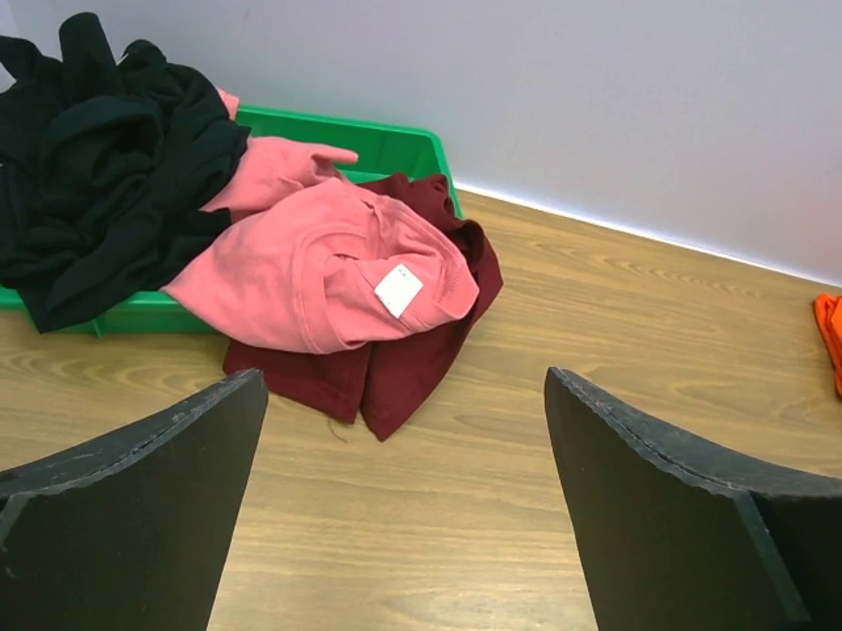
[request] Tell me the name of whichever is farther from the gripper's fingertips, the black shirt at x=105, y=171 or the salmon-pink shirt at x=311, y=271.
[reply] the black shirt
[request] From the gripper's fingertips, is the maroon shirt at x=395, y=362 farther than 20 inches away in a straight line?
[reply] no
